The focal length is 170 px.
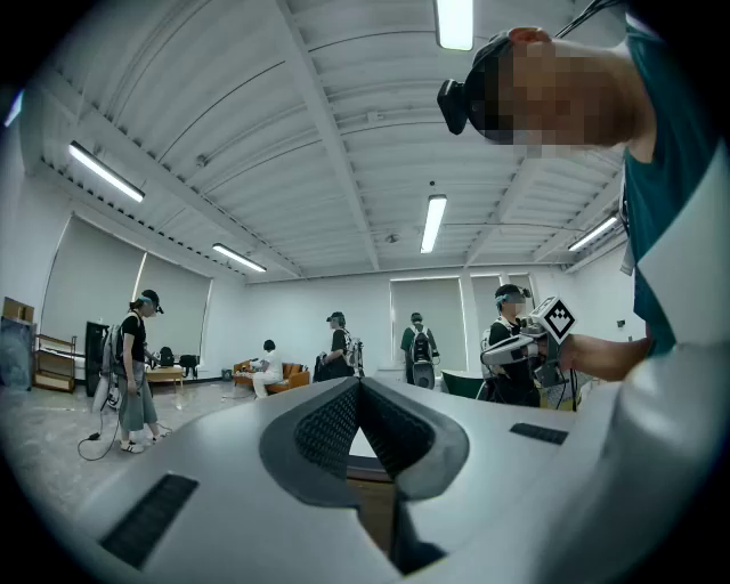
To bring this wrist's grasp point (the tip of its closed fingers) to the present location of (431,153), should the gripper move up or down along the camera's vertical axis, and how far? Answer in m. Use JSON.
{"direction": "up", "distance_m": 1.433}

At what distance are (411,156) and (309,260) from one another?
3.017m

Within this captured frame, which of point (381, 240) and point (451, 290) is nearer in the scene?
point (381, 240)

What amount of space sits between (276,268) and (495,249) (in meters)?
5.281

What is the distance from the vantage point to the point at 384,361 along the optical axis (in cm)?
356.9

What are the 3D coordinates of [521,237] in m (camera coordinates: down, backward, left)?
(-1.077, -2.626, -3.116)

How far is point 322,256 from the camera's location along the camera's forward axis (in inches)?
142.56

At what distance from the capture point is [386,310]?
384.0 centimetres

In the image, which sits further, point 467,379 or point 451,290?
point 451,290

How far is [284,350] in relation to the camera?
398.3cm

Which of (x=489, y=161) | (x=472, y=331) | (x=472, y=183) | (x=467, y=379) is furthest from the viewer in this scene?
(x=472, y=331)

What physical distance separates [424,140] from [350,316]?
135.97 inches

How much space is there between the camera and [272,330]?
417.6 centimetres

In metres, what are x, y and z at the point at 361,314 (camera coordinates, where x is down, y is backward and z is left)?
(0.512, -3.912, 0.084)

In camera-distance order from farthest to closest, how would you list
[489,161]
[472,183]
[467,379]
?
1. [467,379]
2. [472,183]
3. [489,161]

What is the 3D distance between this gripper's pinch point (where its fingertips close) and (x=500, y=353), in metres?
0.288

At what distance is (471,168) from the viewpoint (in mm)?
1466

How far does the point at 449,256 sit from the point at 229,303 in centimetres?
588.4

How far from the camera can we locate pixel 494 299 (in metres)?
3.530

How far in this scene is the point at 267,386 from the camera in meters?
3.100

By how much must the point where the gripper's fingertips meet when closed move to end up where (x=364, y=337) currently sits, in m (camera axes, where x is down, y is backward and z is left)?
(0.957, -3.660, 0.014)

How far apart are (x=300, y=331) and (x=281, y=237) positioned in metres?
2.284

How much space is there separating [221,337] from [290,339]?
2.004 meters

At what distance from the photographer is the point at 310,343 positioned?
392.2 centimetres

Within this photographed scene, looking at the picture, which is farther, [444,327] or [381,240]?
[444,327]

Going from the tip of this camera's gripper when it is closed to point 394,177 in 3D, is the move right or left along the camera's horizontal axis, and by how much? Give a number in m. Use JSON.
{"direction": "right", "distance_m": 0.322}

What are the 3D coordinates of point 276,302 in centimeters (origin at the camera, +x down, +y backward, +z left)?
(29.5, -436.3, 238.7)
